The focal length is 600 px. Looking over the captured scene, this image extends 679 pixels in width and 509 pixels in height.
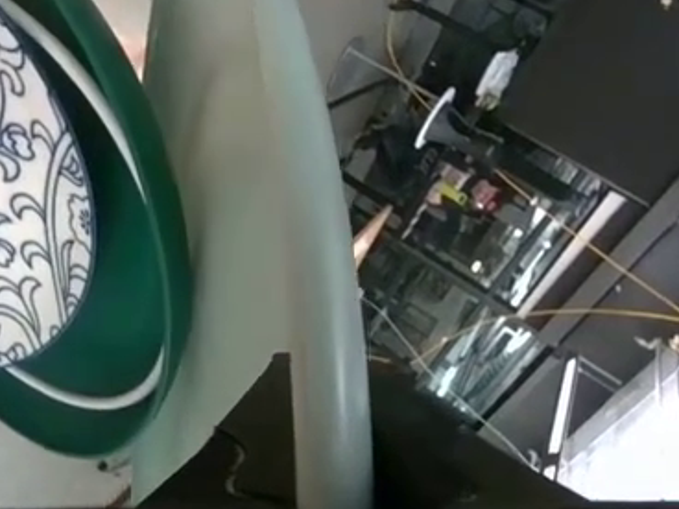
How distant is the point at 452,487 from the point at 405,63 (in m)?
4.580

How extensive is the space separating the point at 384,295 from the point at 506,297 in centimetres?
90.5

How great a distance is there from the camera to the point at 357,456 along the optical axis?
7.0cm

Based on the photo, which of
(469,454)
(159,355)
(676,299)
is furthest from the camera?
(676,299)

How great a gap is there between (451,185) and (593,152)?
0.865 meters

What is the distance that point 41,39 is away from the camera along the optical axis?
18.0 centimetres

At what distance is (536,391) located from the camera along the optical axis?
4.577 m

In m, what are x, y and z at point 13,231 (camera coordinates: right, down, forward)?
(-0.131, -0.009, 0.230)

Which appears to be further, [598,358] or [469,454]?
[598,358]

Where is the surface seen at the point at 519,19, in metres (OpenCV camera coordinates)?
(1.189, -1.569, 4.203)

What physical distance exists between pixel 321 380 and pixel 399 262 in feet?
15.202

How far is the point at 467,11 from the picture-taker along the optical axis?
14.112ft

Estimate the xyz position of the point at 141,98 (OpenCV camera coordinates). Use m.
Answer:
(-0.063, -0.050, 0.188)

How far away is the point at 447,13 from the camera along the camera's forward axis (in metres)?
4.352

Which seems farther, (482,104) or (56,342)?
(482,104)

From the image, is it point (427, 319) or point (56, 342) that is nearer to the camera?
point (56, 342)

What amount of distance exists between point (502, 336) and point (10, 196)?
4.579 metres

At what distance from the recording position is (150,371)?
0.781 feet

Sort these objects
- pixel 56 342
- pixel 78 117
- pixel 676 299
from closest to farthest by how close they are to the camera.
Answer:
pixel 78 117 → pixel 56 342 → pixel 676 299

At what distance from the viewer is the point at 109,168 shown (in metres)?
0.204

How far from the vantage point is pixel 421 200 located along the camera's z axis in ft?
13.779

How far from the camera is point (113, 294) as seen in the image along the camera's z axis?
0.772 feet

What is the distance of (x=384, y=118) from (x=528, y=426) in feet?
8.349
